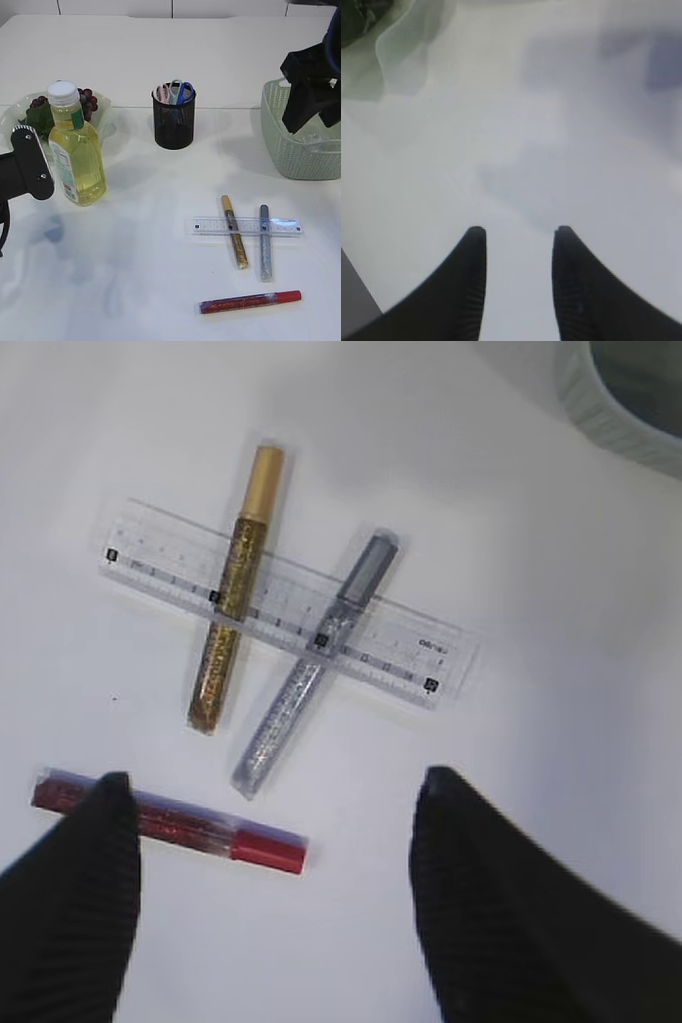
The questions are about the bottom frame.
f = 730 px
The forward distance from the fingertips along the gripper's pointing direction to the ruler near x=283, y=602 is 8 inches.
